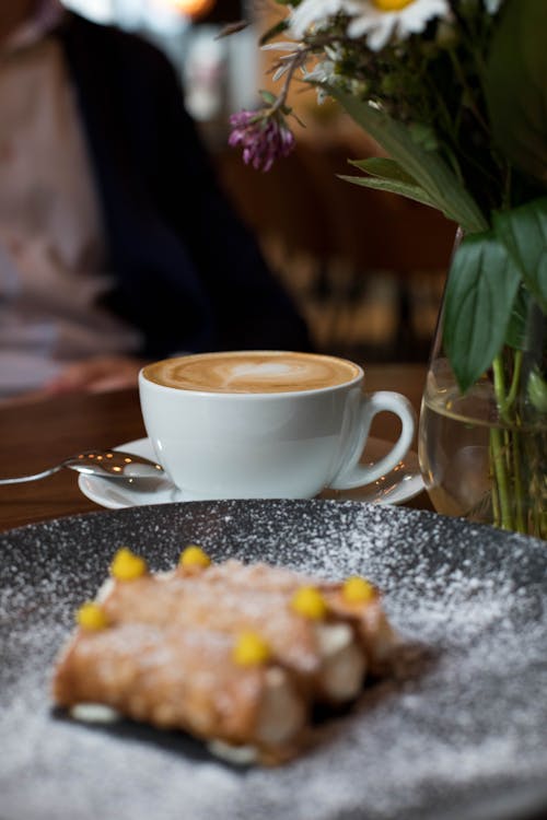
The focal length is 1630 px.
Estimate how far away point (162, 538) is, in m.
0.656
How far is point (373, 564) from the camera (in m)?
0.632
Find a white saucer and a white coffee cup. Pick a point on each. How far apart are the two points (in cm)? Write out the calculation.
White saucer: pixel (170, 493), depth: about 77.5 cm
White coffee cup: pixel (266, 423), depth: about 73.4 cm
Gap in the image plane: about 5.7 cm
Depth gap = 77.5 - 73.4 = 4.1 cm
Straight-line distance = sqrt(gap in the image plane^2 + depth gap^2) = sqrt(5.7^2 + 4.1^2) = 7.0 cm
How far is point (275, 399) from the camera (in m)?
0.731
